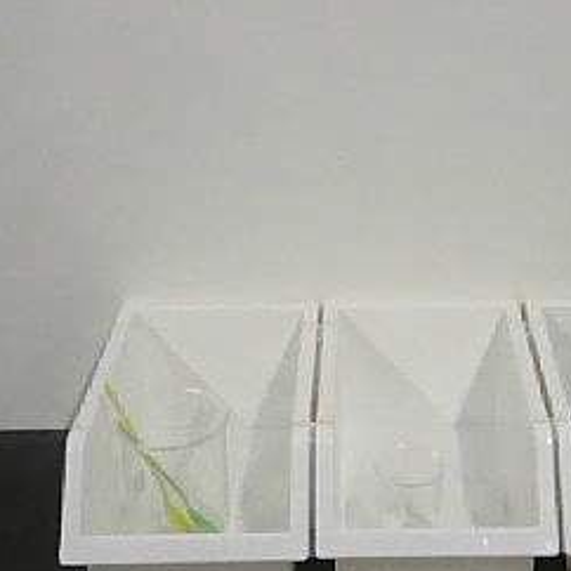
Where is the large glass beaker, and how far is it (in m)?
(166, 442), 0.932 m
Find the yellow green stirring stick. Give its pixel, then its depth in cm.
(185, 517), 82.6 cm
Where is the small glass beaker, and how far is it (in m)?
(409, 477), 0.880 m
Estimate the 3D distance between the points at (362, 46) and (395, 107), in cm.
5.1
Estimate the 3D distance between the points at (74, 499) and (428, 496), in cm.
25.8
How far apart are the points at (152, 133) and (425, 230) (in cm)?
21.7
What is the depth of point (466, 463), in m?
0.906
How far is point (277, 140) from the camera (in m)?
0.860
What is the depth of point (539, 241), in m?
0.897
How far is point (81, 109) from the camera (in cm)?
84.0
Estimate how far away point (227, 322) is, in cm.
90.5
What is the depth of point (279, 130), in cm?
85.6
